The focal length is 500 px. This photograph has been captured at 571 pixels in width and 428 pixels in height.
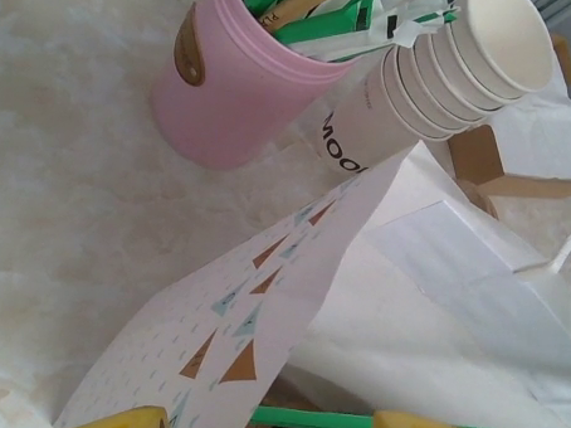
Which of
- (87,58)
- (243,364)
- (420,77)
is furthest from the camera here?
(87,58)

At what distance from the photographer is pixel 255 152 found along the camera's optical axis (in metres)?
0.420

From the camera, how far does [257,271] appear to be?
163mm

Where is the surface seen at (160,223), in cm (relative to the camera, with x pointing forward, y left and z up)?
(37.9, 9.7, -0.7)

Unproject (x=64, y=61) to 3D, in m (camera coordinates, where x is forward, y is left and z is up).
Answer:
(0.381, 0.170, 0.117)

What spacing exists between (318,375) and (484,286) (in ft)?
0.480

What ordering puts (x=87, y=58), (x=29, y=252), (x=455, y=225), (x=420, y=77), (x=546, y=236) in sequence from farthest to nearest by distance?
(x=546, y=236)
(x=87, y=58)
(x=420, y=77)
(x=29, y=252)
(x=455, y=225)

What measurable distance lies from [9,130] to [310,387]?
0.891ft

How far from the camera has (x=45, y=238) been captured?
13.12 inches

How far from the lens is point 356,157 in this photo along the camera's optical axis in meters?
0.452

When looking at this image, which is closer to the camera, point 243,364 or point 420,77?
point 243,364

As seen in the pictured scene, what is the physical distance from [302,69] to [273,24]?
32 millimetres

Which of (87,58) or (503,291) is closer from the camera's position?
(503,291)

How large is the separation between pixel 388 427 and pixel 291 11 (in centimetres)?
23.0

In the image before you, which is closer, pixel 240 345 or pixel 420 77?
pixel 240 345

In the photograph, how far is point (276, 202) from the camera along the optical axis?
440mm

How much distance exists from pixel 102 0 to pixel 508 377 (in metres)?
0.404

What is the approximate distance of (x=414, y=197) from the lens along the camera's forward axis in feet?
0.501

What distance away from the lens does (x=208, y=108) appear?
13.79 inches

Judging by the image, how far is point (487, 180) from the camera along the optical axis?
1.786ft

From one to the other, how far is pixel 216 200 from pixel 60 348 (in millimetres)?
165

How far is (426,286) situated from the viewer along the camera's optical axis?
197mm

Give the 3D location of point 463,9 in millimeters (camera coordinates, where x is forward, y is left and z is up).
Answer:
(325, -112, 128)
